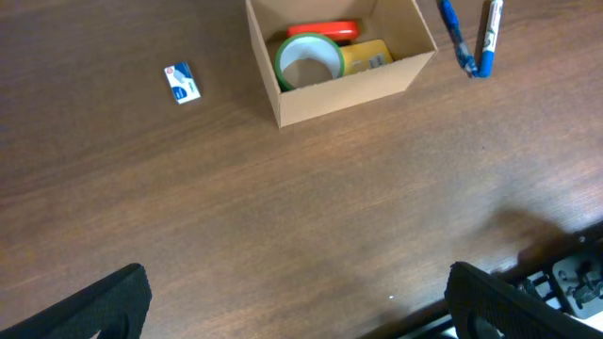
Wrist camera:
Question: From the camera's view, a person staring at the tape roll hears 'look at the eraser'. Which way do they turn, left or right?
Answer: left

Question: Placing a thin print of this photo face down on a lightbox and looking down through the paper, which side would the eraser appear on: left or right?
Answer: right

